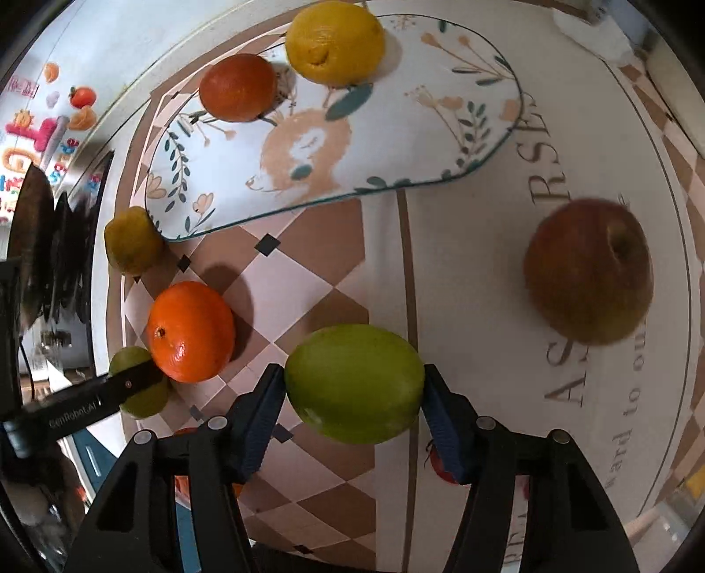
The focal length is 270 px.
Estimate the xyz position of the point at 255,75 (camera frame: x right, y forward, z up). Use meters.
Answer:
(-0.059, 0.118, 0.138)

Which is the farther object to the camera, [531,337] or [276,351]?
[276,351]

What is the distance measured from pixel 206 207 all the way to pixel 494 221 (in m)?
0.19

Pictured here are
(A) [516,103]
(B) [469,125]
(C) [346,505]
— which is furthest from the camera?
(C) [346,505]

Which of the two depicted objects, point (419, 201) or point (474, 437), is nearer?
point (474, 437)

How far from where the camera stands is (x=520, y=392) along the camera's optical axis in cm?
11.9

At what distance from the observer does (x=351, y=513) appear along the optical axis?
14.4cm

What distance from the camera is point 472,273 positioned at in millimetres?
129

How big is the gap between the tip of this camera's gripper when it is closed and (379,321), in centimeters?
3.2

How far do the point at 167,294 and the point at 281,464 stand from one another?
0.13 m

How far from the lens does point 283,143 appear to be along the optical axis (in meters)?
0.15

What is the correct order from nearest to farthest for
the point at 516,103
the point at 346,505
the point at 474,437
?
1. the point at 474,437
2. the point at 516,103
3. the point at 346,505

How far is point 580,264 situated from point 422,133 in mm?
108

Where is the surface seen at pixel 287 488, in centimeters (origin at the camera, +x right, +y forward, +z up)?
(-4.5, 15.7, -13.5)

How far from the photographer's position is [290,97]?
15.6 centimetres

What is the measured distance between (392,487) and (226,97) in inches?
10.40

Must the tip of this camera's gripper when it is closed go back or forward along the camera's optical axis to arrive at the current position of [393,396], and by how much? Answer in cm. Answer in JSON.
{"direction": "back", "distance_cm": 4.2}

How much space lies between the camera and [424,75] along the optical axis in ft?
0.42

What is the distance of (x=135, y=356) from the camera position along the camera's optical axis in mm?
153

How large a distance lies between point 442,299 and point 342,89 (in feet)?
0.50

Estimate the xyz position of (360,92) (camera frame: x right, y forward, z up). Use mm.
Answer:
(6, 141, 136)

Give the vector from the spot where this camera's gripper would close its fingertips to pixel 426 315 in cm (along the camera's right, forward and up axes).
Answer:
(3.8, 0.7, 2.8)

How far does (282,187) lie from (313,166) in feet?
0.07

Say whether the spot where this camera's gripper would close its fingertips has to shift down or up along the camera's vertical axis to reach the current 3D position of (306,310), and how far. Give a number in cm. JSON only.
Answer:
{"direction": "up", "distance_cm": 3.0}

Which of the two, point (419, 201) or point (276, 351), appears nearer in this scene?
point (419, 201)

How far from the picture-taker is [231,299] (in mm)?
171

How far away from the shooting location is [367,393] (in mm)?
87
